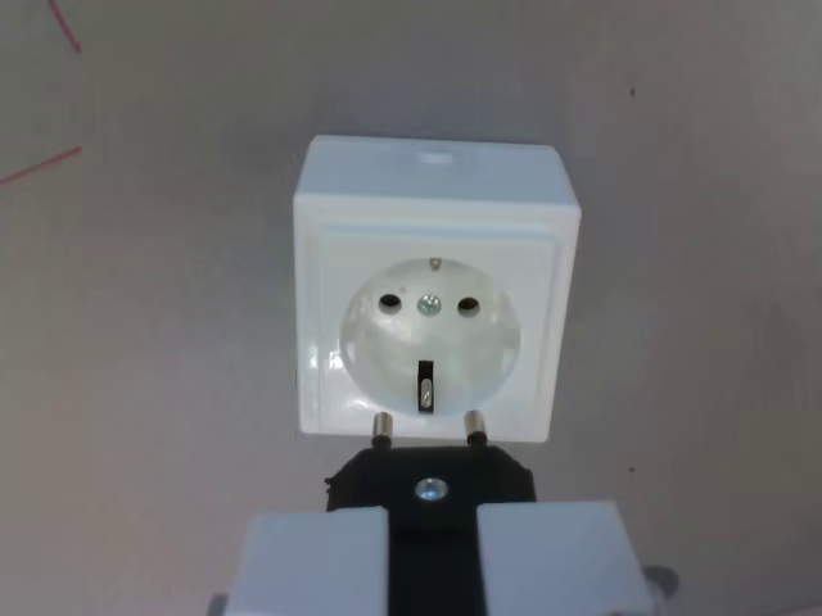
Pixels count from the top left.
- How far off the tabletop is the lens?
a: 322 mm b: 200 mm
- b: 200 mm
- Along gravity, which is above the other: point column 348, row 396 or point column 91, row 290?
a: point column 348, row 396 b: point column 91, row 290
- a: point column 348, row 396
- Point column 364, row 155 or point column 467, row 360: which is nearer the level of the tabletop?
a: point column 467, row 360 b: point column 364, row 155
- b: point column 364, row 155
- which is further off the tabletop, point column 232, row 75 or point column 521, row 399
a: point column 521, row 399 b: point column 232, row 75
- a: point column 521, row 399
